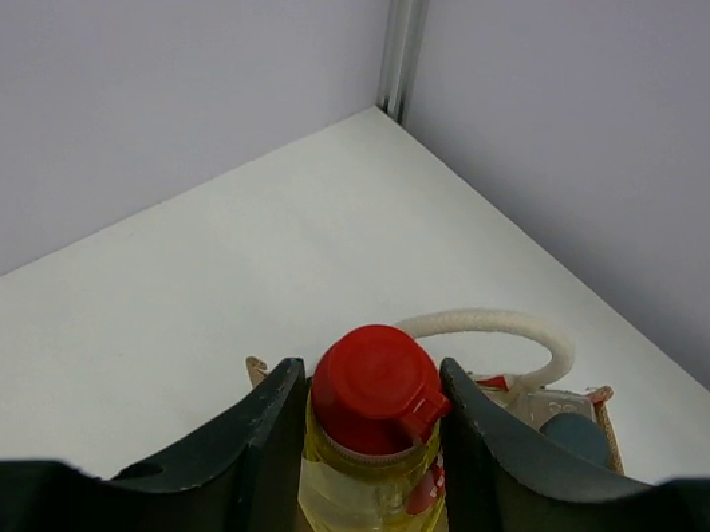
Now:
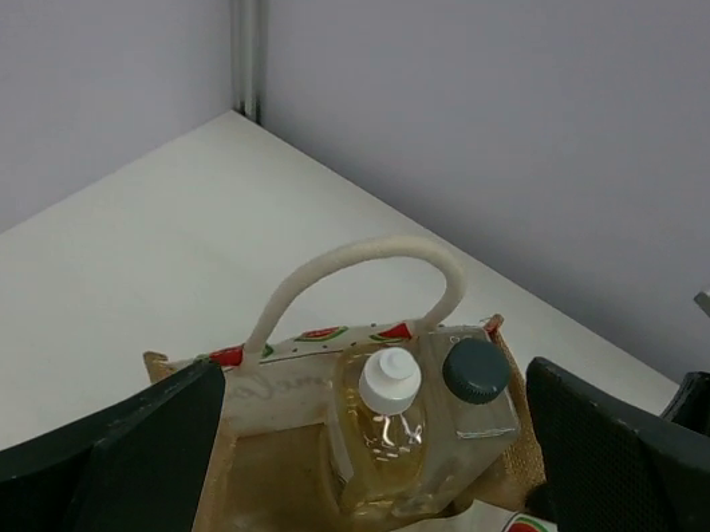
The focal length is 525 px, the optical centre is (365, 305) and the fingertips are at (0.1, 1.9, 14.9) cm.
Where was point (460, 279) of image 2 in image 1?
[567, 356]
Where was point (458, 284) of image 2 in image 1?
[564, 360]
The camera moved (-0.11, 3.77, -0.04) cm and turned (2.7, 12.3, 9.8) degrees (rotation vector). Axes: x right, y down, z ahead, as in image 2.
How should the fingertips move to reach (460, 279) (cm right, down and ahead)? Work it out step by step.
Same point in image 1: (567, 356)
Lens distortion: small
Corrected for the turn = (567, 356) rotated by (-2.7, -12.3, -9.8) degrees = (454, 353)
Disparity in y = 353 - 279 = 74 px
Pixels from centre = 353 - 305 = 48 px
Depth = (focal length × move down - pixels from centre × move ahead) / disparity = (525 × 3.77 - 48 × (-0.04)) / 74 = (1979.25 - (-1.92)) / 74 = 1981.17 / 74 = 26.8 cm
Right of the camera = (x - centre x) × depth / focal length = (460 - 365) × 26.8 / 525 = 4.8 cm
Down from the camera = (y - centre y) × depth / focal length = (279 - 305) × 26.8 / 525 = -1.3 cm
Offset = (right, down, depth) - fingertips = (4.8, -1.3, 26.8) - (0.1, 1.9, 14.9) = (4.7, -3.2, 11.9) cm
Between the fingers? no
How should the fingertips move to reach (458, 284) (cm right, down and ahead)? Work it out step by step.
Same point in image 1: (564, 360)
Lens distortion: small
Corrected for the turn = (564, 360) rotated by (-2.7, -12.3, -9.8) degrees = (452, 358)
Disparity in y = 358 - 284 = 74 px
Pixels from centre = 358 - 305 = 53 px
Depth = (focal length × move down - pixels from centre × move ahead) / disparity = (525 × 3.77 - 53 × (-0.04)) / 74 = (1979.25 - (-2.12)) / 74 = 1981.37 / 74 = 26.8 cm
Right of the camera = (x - centre x) × depth / focal length = (458 - 365) × 26.8 / 525 = 4.7 cm
Down from the camera = (y - centre y) × depth / focal length = (284 - 305) × 26.8 / 525 = -1.1 cm
Offset = (right, down, depth) - fingertips = (4.7, -1.1, 26.8) - (0.1, 1.9, 14.9) = (4.6, -3.0, 11.9) cm
Between the fingers? no
